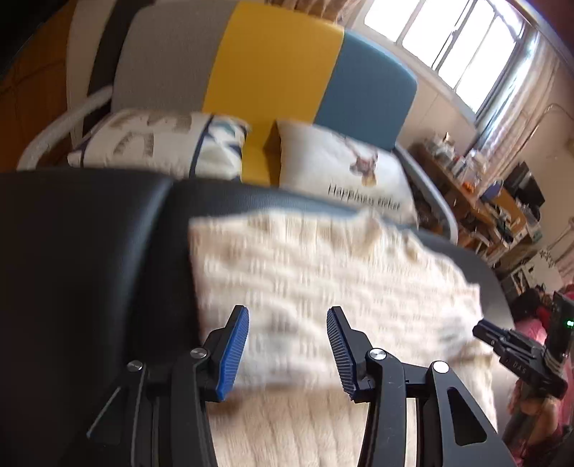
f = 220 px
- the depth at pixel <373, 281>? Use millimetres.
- That's 229 mm.
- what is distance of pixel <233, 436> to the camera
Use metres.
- 0.106 m, roughly.
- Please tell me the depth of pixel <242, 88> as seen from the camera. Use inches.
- Approximately 22.0 in.
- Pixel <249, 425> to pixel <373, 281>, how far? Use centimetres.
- Approximately 18.7 cm.
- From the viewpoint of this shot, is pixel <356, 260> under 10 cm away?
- No.
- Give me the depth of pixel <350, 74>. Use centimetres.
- Around 55.9 cm.
